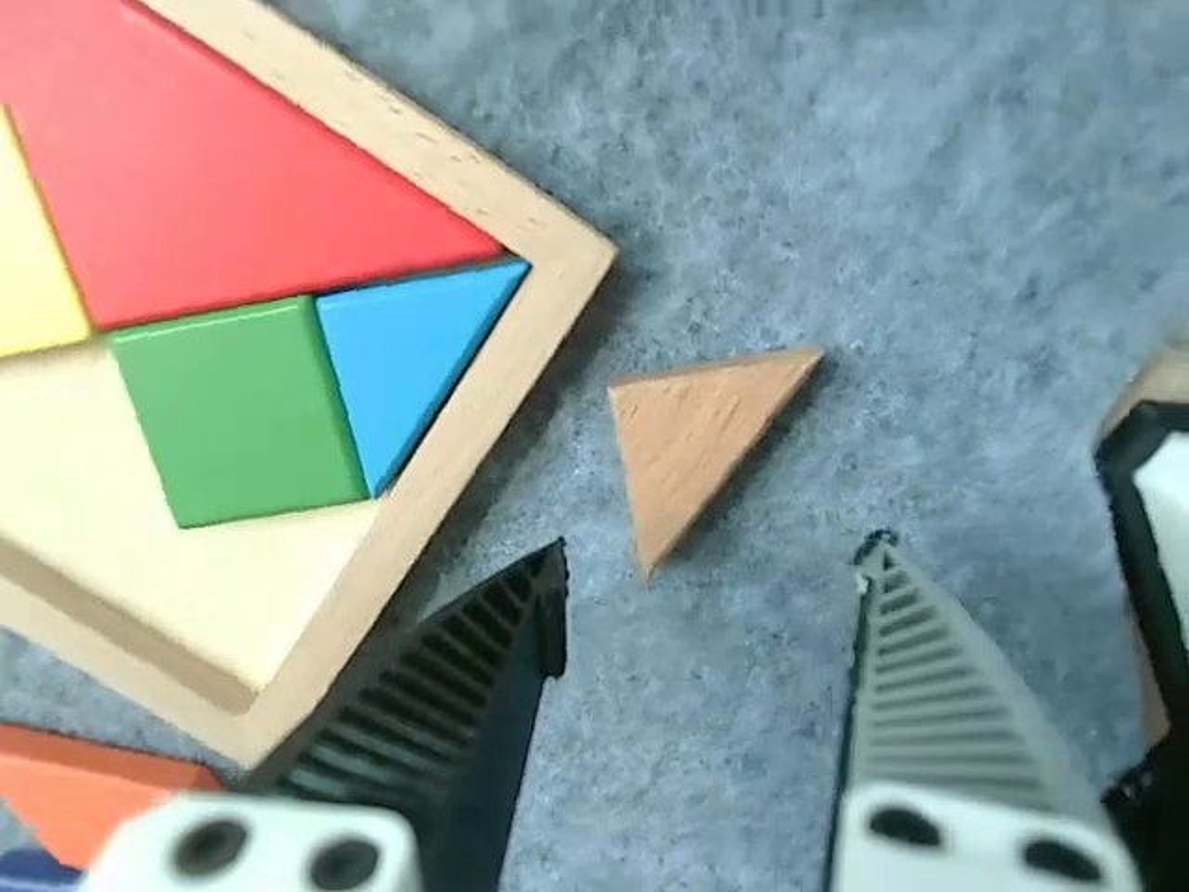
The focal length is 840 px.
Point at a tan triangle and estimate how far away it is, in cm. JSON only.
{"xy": [705, 433], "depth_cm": 13.6}
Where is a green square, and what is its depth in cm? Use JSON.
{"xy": [244, 411], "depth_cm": 13.6}
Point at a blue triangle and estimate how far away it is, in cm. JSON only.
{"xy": [413, 355], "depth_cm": 13.2}
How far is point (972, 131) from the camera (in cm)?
12.8
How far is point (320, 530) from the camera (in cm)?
14.9
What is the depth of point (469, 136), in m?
0.131
